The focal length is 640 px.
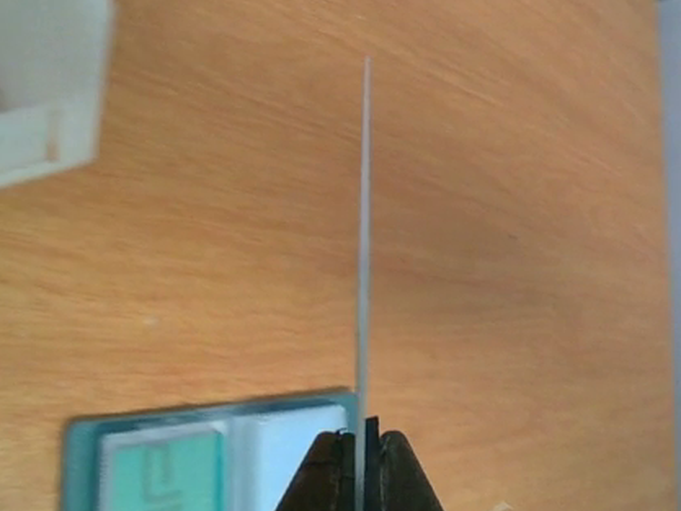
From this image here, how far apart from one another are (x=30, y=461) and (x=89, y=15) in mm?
164

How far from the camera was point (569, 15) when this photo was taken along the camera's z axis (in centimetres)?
60.6

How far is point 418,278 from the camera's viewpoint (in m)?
0.414

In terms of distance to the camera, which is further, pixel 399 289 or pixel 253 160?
pixel 399 289

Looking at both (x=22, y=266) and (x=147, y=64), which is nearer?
(x=22, y=266)

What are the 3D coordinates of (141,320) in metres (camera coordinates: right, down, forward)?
(-0.086, 0.028, 0.279)

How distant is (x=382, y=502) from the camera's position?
7.1cm

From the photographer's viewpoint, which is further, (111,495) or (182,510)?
(182,510)

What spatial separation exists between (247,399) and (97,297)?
0.295 ft

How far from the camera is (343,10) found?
384mm

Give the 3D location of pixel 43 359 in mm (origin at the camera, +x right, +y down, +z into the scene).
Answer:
(-115, 40, 250)

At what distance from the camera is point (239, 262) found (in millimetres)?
317

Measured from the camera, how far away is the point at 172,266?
29.1 centimetres

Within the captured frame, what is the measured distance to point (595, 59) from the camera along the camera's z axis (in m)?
0.642

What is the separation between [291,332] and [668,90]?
69.5cm

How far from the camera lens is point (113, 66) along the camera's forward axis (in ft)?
0.913

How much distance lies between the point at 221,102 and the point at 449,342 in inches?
8.69

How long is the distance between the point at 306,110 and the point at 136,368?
166 millimetres

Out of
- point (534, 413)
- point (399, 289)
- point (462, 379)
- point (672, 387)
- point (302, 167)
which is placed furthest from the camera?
point (672, 387)

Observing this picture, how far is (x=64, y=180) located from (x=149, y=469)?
123 mm

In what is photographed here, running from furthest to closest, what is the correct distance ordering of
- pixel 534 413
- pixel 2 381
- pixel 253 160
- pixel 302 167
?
pixel 534 413 → pixel 302 167 → pixel 253 160 → pixel 2 381

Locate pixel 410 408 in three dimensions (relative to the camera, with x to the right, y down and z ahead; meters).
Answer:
(0.044, 0.095, 0.397)

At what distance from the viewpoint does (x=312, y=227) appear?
0.353 metres
